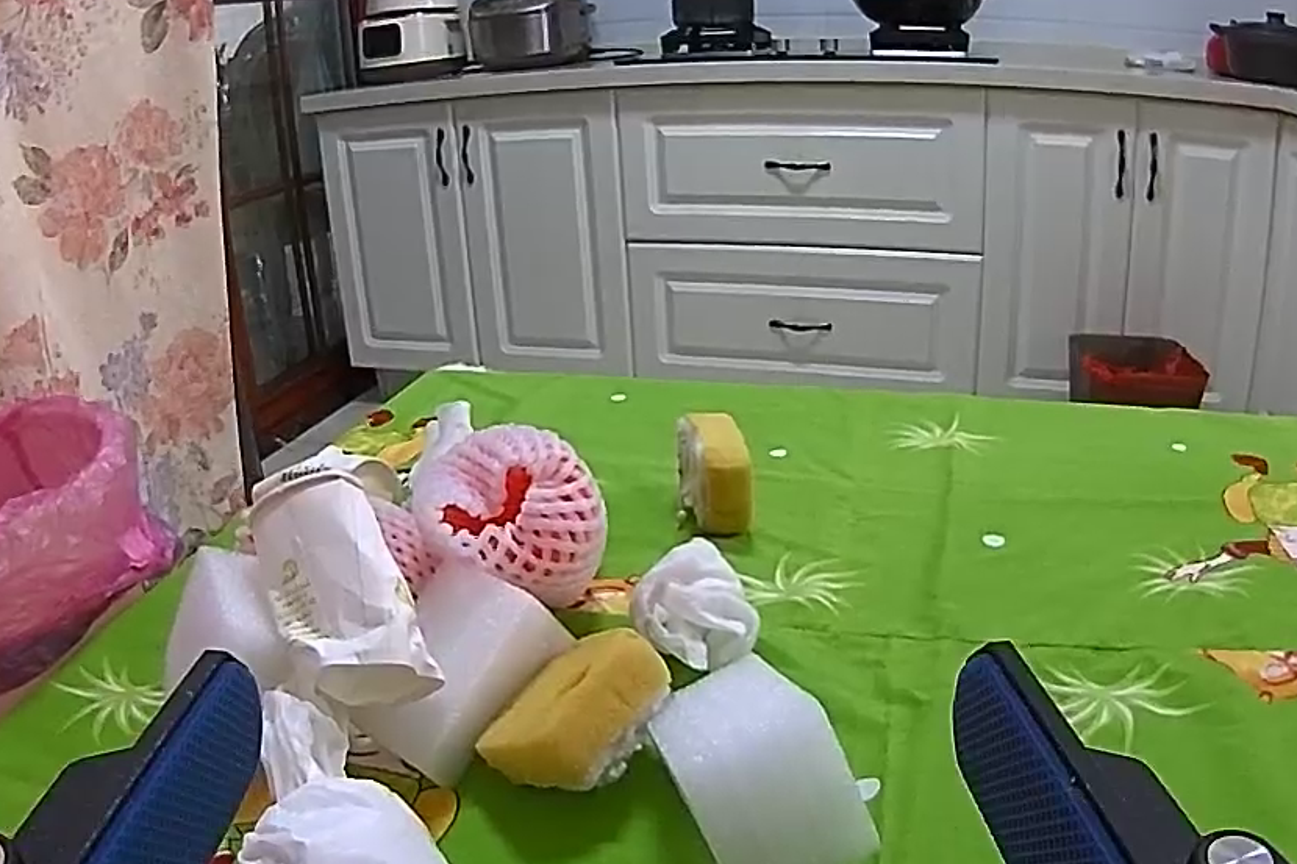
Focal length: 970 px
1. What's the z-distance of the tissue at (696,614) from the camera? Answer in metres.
0.396 m
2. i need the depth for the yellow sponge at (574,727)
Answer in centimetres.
32.8 cm
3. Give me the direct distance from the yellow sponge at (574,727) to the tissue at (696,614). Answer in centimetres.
8.8 cm
